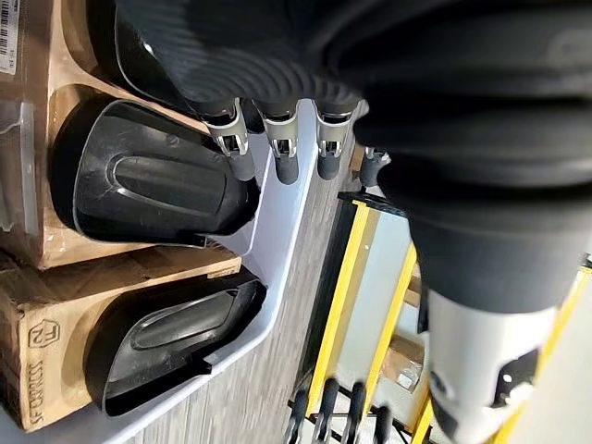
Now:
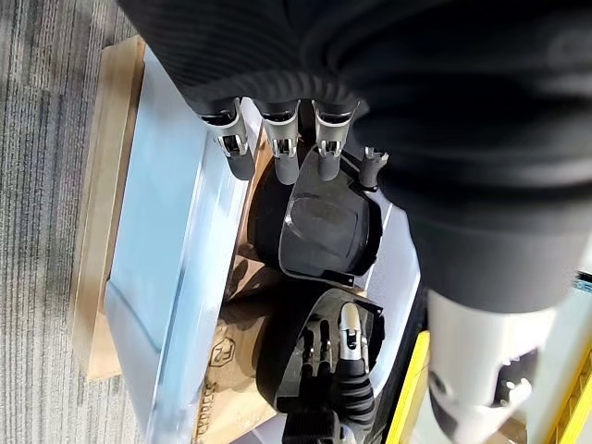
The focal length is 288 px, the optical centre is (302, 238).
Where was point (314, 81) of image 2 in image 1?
on the gripper
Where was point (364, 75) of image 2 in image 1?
on the gripper
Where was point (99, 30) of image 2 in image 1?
out of view
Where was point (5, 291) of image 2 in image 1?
out of view
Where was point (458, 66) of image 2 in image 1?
on the gripper
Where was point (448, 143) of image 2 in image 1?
on the gripper
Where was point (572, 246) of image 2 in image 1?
on the gripper
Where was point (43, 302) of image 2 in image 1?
out of view
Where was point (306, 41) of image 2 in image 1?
on the gripper
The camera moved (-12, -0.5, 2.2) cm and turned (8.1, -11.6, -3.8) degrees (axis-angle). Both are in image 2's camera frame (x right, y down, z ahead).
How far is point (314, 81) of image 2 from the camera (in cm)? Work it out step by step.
Same point in image 1: it moves with the camera, so can't triangulate
Depth ≈ 7.9 cm
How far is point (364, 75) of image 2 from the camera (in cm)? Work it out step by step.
Same point in image 1: it moves with the camera, so can't triangulate
Depth ≈ 5.7 cm
